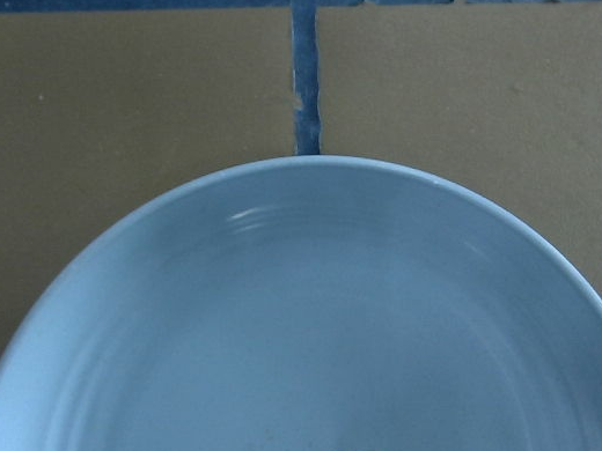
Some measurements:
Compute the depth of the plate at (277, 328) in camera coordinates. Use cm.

18.3 cm

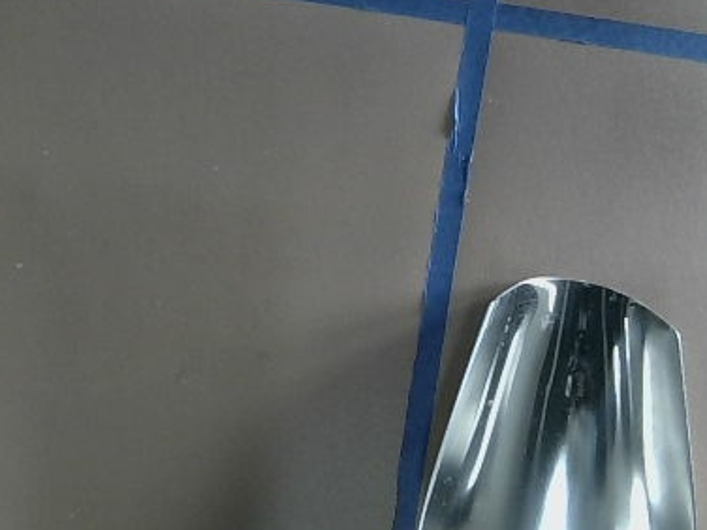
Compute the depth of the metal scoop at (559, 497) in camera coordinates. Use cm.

30.6 cm

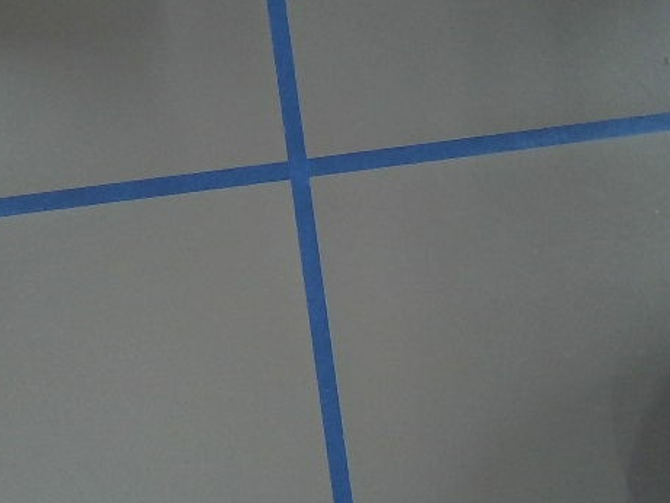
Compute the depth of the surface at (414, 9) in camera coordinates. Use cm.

36.3 cm

